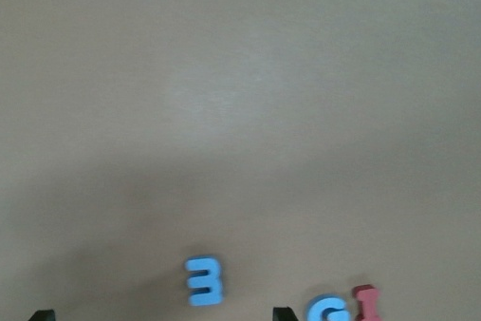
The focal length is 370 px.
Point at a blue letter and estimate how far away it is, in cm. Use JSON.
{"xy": [205, 281], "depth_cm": 27.8}
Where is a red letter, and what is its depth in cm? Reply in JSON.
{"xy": [367, 307], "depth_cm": 28.4}
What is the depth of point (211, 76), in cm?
26.6
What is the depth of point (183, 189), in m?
0.275
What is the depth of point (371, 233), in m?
0.282
